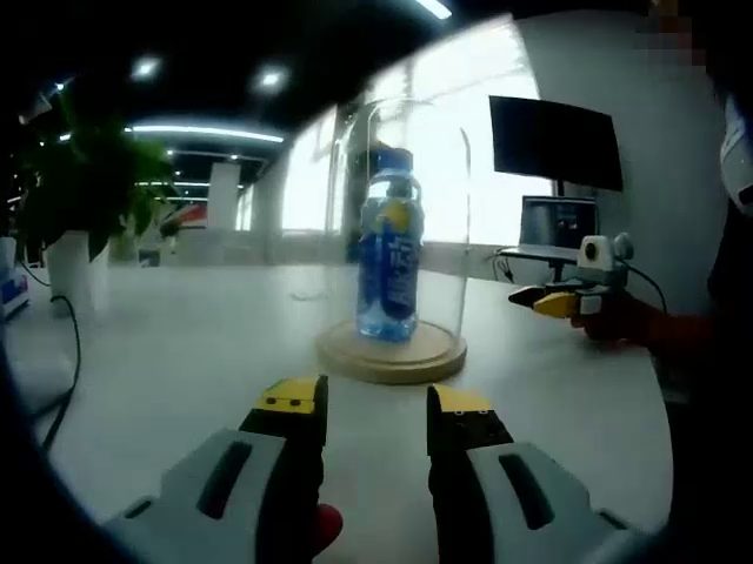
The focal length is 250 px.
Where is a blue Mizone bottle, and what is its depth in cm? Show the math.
Position in the image: (391, 212)
Edges: (360, 243), (419, 246)
Size in the image = √((419 - 360)² + (246 - 243)²) = 59 px
Physical size ≈ 6.1 cm
Depth = focal length × physical size / size in the image = 250 × 6.1 / 59 = 25.8 cm
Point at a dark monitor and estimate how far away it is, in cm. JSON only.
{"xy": [558, 141], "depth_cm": 72.6}
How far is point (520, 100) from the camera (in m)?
0.755
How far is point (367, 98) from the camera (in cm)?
225.6
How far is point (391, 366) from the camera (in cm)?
21.2
